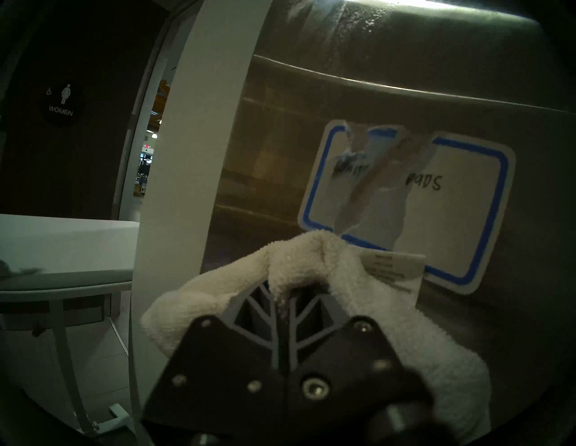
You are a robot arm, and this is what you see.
Question: Calculate the distance from the cloth at pixel (x=311, y=258) to the surface at (x=363, y=12). Use centimetres.
Answer: 13.0 cm

Question: which one is more distant the cloth at pixel (x=311, y=258) or the surface at (x=87, y=304)
Answer: The surface at (x=87, y=304)

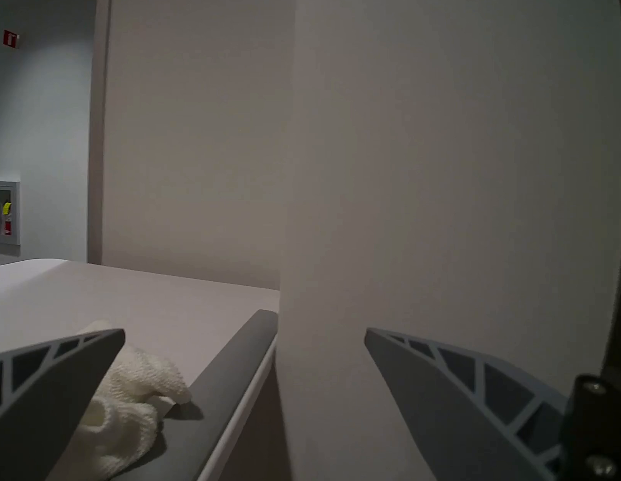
Question: Calculate the distance from the surface at (x=499, y=216) to the cloth at pixel (x=125, y=408). Use centimetres.
Answer: 30.3 cm

Question: which one is more distant the surface at (x=378, y=54) or the cloth at pixel (x=125, y=408)
Answer: The surface at (x=378, y=54)

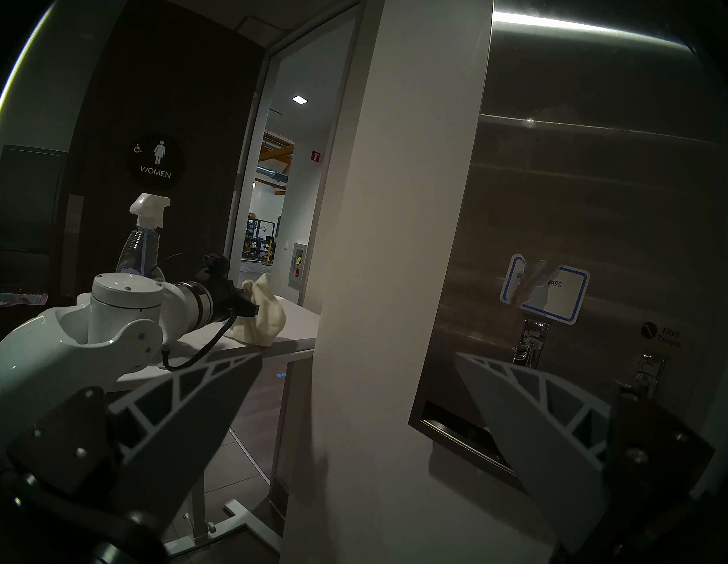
Question: Calculate the distance from the surface at (x=287, y=282) to the cloth at pixel (x=260, y=314). Use centimetres.
Answer: 359.8 cm

Question: which one is more distant the surface at (x=428, y=542) or the surface at (x=197, y=244)
Answer: The surface at (x=197, y=244)

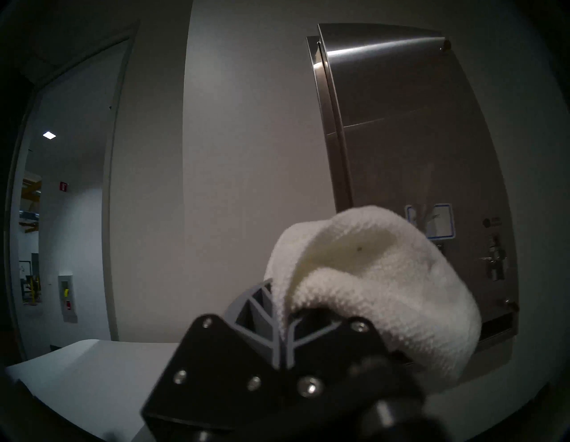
Question: Calculate the distance from the cloth at pixel (x=370, y=277) to the surface at (x=118, y=305). Use centimetres.
Answer: 86.8 cm

Question: which one is more distant the cloth at pixel (x=370, y=277) or the surface at (x=196, y=268)
Answer: The surface at (x=196, y=268)

